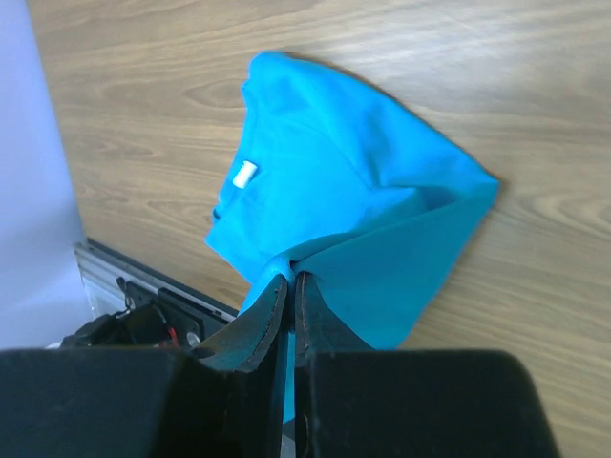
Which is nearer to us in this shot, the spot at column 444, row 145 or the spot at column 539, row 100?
Looks like the spot at column 539, row 100.

